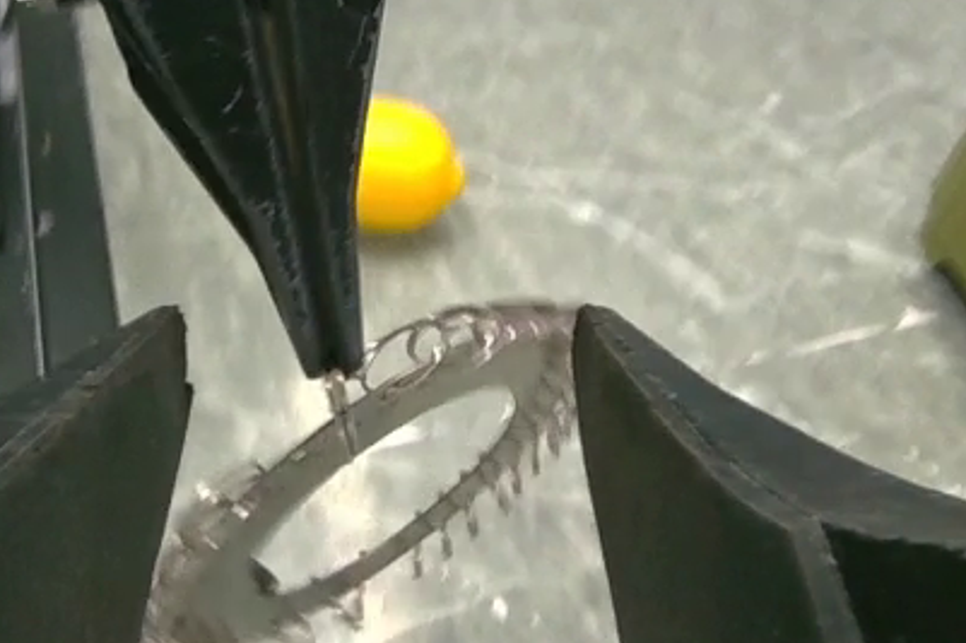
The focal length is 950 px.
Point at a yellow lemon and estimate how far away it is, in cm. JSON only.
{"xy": [410, 167], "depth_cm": 48.3}
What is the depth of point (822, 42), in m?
0.689
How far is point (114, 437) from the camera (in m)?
0.112
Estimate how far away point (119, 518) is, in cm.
11.4
